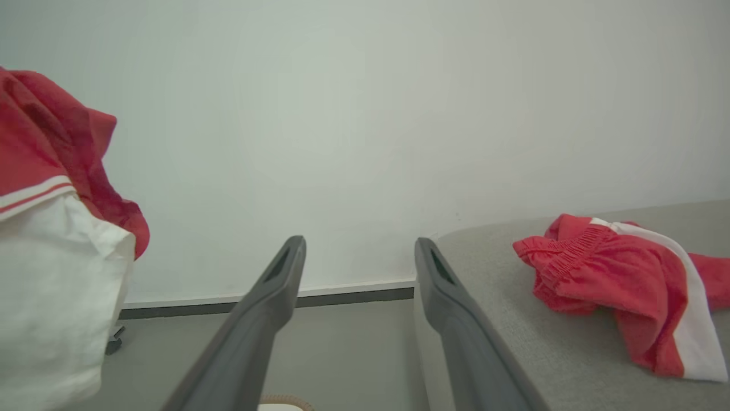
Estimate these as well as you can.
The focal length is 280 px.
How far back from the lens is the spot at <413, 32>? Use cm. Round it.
58 cm

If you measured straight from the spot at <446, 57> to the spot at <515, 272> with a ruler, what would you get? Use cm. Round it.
49 cm

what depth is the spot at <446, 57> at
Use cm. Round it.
60 cm

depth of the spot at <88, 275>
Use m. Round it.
0.17 m

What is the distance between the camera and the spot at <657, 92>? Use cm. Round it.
60 cm

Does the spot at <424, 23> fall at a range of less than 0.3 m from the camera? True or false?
False

